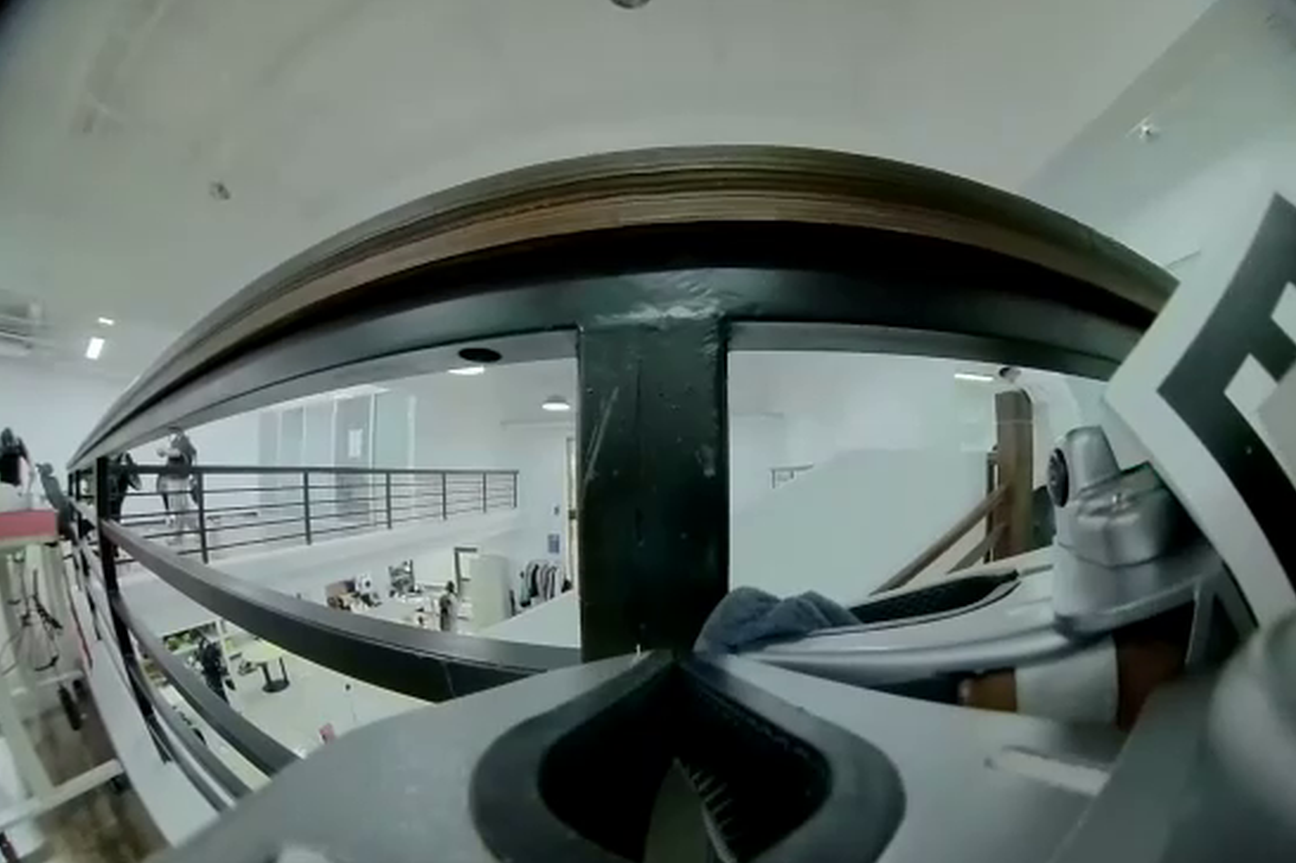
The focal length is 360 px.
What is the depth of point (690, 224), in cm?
11.0
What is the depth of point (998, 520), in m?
1.433
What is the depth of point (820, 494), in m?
1.556
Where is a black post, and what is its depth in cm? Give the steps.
Pixel: (650, 487)
Edge pixels: (578, 482), (725, 480)
Span in the image = √((725 - 578)² + (482 - 480)²) = 147 px
Real span ≈ 5.1 cm
Distance = focal length × real span / span in the image = 360 × 5.1 / 147 = 12.5 cm
